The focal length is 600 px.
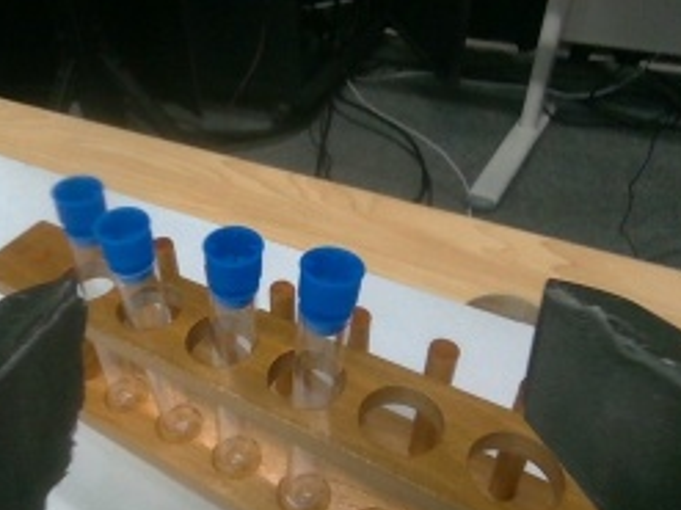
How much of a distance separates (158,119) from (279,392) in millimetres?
1461

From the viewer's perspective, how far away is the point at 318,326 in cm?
15.7

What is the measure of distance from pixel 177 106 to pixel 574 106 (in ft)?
3.566

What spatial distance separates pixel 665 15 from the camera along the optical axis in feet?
4.678

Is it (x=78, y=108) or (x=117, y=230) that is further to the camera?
(x=78, y=108)

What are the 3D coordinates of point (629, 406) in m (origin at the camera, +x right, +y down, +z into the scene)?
(0.035, 0.019, 0.080)

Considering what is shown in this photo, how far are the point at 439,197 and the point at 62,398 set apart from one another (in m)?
1.444

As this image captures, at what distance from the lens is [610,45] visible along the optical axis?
59.37 inches

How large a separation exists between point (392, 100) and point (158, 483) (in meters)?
1.741

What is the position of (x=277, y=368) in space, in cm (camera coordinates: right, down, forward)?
(-2.0, 3.4, 18.1)

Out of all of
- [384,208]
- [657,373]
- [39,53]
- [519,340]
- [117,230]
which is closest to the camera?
[657,373]

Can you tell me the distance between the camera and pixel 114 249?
0.532 ft

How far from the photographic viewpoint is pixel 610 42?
1505 millimetres

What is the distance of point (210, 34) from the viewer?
1508mm

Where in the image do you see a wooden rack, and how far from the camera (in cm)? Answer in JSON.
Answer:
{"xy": [376, 461], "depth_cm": 15.6}

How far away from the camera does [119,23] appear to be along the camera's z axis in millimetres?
1470

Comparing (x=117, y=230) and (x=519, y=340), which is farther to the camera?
(x=519, y=340)

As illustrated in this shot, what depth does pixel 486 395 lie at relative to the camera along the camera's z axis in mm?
278
